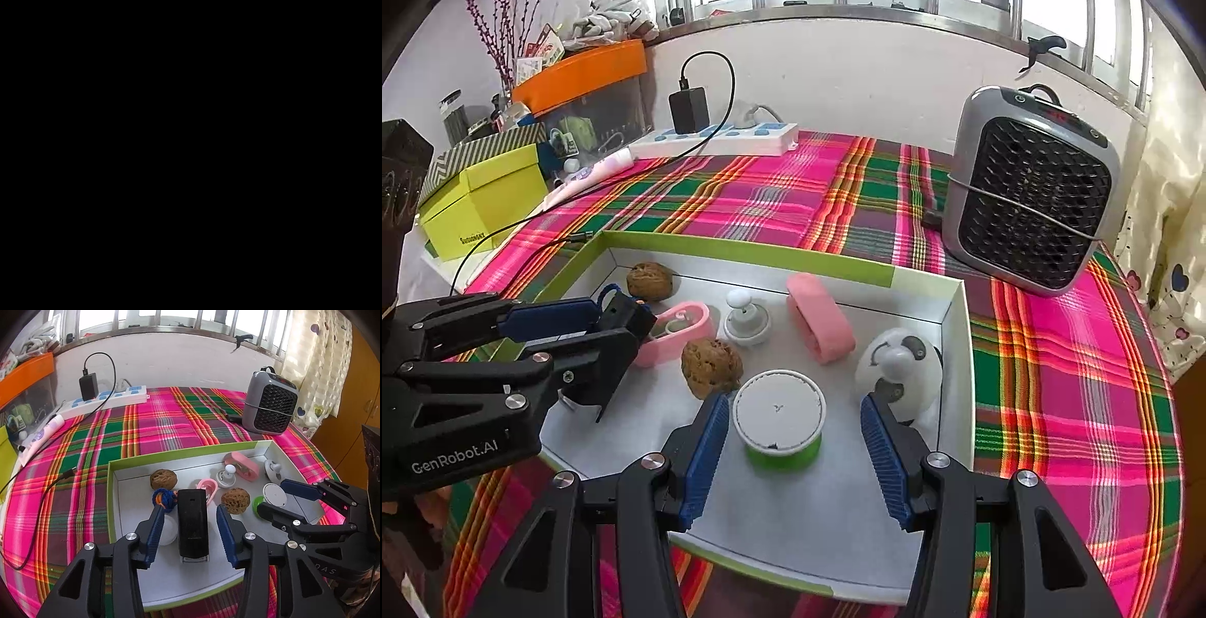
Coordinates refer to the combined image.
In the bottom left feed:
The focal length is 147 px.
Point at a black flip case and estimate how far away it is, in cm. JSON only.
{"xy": [193, 520], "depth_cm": 11.5}
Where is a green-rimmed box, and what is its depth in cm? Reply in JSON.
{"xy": [111, 490], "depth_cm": 13.2}
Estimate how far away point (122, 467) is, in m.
0.153
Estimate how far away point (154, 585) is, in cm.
9.9
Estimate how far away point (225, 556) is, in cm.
12.5
